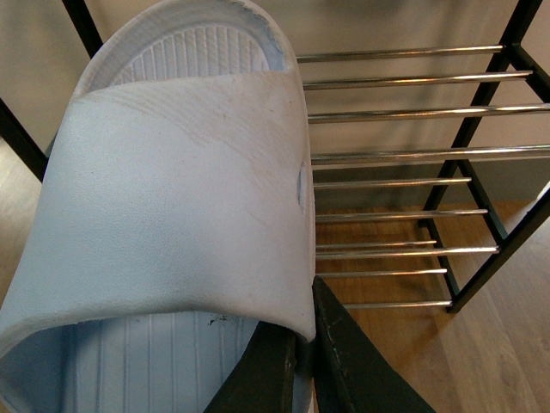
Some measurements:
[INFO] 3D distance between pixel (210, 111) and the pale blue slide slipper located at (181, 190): 2.4 centimeters
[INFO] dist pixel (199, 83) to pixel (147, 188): 3.4 centimeters
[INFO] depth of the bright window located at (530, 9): not found
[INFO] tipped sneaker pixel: not in view
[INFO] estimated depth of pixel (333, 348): 6.9 centimeters
